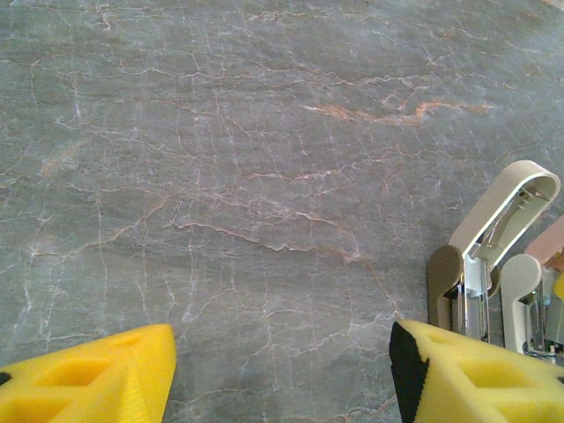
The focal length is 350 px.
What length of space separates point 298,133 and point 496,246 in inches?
5.05

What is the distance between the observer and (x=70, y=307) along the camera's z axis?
140 millimetres

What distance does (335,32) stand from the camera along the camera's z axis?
272 millimetres

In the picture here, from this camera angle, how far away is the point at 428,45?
0.307m

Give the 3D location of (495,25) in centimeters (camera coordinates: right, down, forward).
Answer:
(23.1, -19.8, 36.5)

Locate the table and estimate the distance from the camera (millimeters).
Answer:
(220, 176), 187 millimeters

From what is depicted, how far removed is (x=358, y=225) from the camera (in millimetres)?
201

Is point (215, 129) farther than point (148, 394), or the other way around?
point (215, 129)

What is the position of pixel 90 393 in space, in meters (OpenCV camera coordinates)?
(-0.033, 0.031, 0.060)

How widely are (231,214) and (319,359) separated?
3.25 inches

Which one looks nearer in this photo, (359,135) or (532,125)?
(359,135)

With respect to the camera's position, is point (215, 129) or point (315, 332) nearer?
point (315, 332)

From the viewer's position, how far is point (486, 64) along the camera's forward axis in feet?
1.064

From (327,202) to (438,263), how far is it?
0.071 meters

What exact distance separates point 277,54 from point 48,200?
0.558 feet

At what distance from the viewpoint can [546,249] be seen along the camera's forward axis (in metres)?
0.196

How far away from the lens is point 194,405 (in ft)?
0.455

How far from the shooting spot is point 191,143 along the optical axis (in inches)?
7.48
